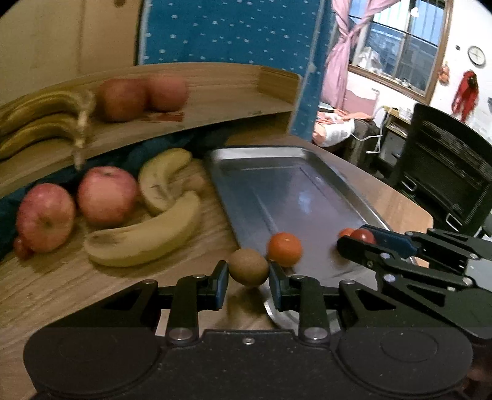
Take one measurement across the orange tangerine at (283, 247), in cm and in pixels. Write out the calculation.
Physical size: about 3.3 cm
Endpoints: (269, 240), (301, 257)
Size in pixels = sqrt((301 - 269)^2 + (257 - 240)^2) = 36 px
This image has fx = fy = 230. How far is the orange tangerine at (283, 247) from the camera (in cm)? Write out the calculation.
Distance from the camera = focal length * physical size / size in pixels = 230 * 3.3 / 36 = 21.1 cm
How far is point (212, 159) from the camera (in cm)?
32.2
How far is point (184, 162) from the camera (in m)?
0.31
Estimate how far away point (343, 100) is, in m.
2.19
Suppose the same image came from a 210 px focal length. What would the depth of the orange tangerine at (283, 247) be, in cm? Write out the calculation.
Distance from the camera = focal length * physical size / size in pixels = 210 * 3.3 / 36 = 19.2 cm
